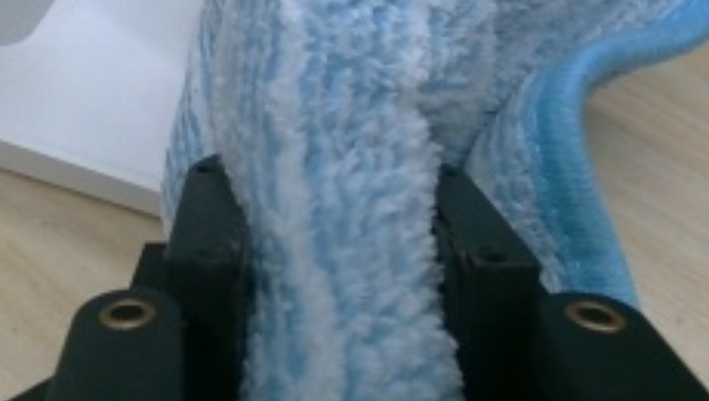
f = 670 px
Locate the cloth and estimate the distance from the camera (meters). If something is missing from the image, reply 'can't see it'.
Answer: (408, 72), 0.08 metres
